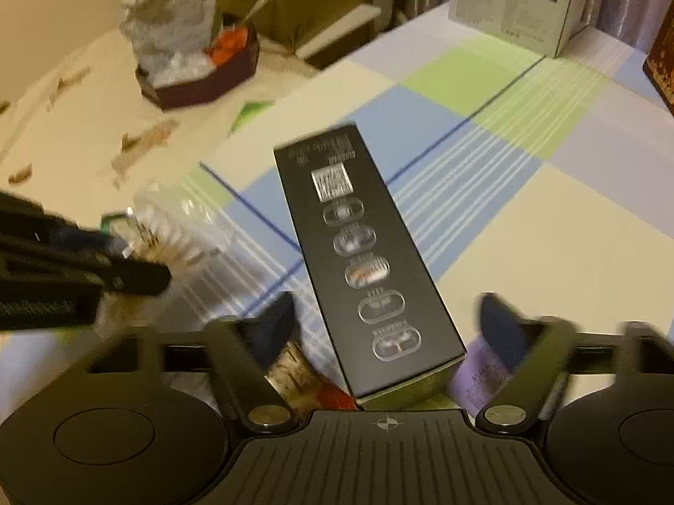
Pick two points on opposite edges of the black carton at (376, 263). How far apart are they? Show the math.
True span ≈ 4.2 cm
Edges: (313, 287), (416, 249)
Apparent span = √((416 − 313)² + (287 − 249)²) = 110 px
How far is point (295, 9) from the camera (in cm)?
92.1
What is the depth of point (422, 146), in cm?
30.2
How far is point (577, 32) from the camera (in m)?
0.418
